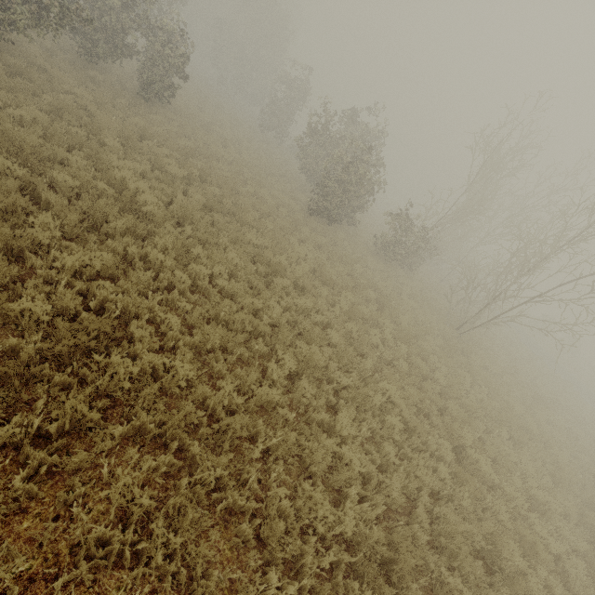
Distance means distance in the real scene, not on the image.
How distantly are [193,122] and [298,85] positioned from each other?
1529cm

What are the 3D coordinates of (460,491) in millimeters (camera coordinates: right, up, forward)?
(3897, -4630, 7105)

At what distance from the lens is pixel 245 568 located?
3857 mm

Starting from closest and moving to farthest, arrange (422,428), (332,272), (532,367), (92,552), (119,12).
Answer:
(92,552) < (422,428) < (332,272) < (119,12) < (532,367)

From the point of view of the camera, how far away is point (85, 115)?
10.2 m

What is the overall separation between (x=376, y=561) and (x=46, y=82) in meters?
16.8

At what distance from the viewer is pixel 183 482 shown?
157 inches

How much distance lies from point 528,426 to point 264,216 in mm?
14309

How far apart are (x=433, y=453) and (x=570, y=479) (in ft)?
23.9

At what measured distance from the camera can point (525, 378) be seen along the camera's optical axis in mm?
18609

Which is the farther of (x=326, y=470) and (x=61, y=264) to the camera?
(x=61, y=264)

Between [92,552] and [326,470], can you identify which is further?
[326,470]

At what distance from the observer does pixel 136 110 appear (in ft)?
46.5

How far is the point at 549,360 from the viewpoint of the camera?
28156 mm

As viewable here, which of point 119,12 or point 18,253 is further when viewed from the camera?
point 119,12

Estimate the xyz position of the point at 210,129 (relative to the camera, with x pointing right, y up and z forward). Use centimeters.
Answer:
(-568, 1097, 1945)

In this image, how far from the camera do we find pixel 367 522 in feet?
16.6

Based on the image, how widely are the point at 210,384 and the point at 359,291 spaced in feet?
29.1

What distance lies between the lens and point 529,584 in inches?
232

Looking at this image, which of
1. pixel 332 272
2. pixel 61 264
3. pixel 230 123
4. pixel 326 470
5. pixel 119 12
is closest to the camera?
pixel 326 470

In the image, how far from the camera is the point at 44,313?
439 cm

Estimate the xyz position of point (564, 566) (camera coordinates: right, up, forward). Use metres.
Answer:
(6.47, -6.52, 7.20)
